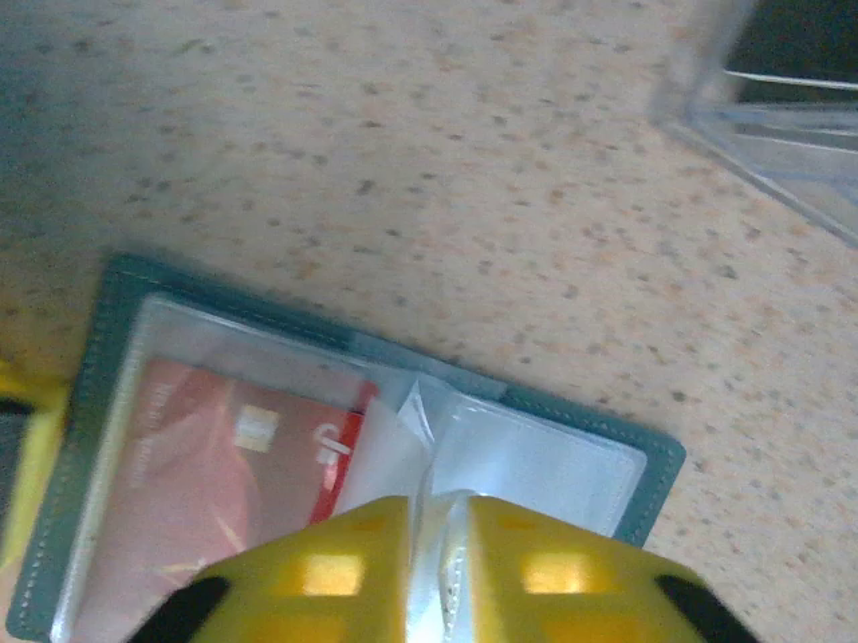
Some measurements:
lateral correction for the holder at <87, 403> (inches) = 3.4 to the left
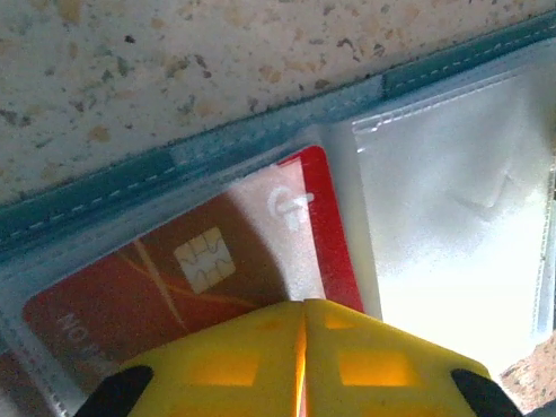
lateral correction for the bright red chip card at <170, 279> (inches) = 0.9 to the left
